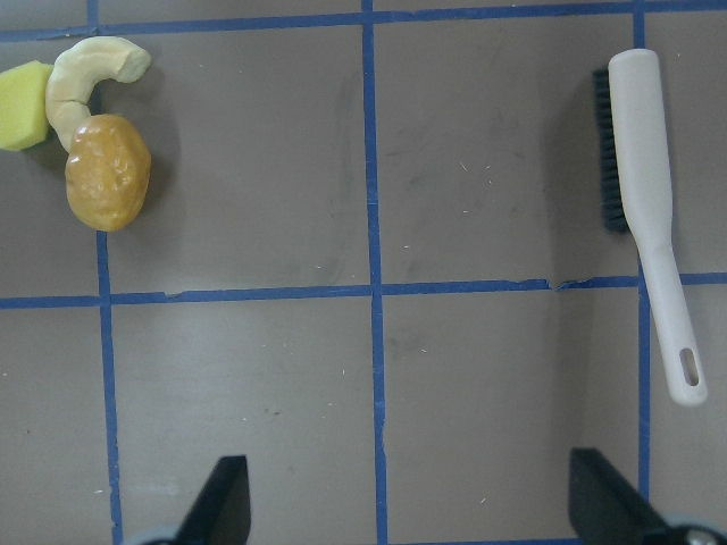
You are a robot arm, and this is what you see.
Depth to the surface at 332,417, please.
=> 0.477 m
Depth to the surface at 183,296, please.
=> 0.472 m
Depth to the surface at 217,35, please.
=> 0.458 m
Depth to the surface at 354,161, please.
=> 0.463 m
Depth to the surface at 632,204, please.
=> 0.411 m
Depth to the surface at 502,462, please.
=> 0.477 m
